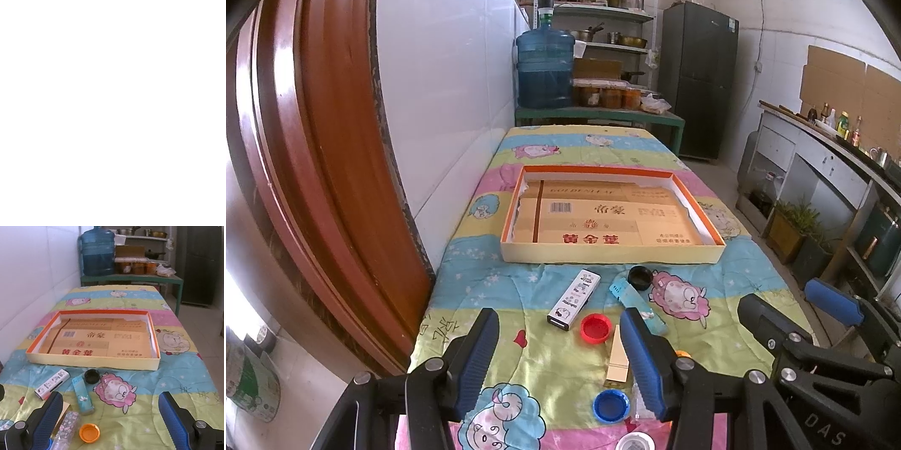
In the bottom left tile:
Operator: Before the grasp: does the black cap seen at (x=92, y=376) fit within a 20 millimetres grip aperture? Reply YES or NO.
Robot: NO
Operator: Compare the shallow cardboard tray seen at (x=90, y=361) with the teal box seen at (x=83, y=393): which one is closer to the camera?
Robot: the teal box
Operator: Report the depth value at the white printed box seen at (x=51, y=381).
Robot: around 28.0 centimetres
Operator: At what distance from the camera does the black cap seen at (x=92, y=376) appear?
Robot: around 29.3 centimetres
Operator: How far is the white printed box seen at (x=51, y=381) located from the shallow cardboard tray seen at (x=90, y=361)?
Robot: around 8.8 centimetres
